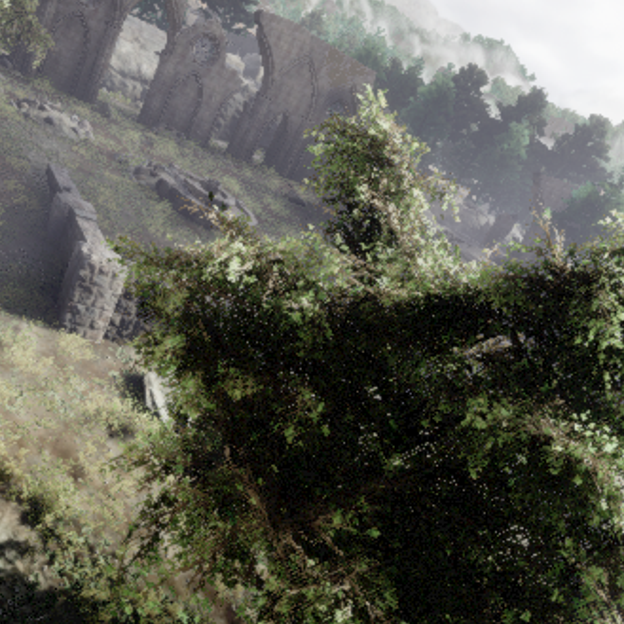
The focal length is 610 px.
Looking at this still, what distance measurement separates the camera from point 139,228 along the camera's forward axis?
2515cm

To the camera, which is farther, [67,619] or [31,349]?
[31,349]

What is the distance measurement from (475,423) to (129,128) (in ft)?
118

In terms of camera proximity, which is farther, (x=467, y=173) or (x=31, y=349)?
(x=467, y=173)

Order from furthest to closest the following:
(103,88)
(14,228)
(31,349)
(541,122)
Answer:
(541,122) → (103,88) → (14,228) → (31,349)

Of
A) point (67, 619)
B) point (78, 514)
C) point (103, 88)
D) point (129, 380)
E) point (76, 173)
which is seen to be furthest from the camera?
point (103, 88)

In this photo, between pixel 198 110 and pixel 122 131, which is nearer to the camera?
pixel 122 131

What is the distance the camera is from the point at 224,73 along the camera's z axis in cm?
4133

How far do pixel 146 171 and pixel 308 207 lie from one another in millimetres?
15401

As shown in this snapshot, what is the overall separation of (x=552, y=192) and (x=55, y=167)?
150ft

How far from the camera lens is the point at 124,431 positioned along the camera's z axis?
1489 cm

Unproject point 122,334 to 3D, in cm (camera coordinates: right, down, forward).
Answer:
(-585, 69, 1789)

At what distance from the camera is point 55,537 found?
10962 mm

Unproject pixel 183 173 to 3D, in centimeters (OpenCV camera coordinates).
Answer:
(-739, -773, 3364)

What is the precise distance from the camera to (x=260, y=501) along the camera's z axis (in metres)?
5.05

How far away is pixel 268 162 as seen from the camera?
47.1m

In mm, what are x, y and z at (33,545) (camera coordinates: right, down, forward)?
(-5180, 4303, 10485)

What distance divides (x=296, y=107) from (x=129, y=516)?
127 ft

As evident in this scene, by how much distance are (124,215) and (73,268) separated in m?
9.53

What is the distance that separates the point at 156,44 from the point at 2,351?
149ft

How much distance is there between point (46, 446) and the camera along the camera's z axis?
12.9 metres

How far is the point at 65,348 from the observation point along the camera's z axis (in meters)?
16.2

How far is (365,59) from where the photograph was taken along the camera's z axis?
66.9m
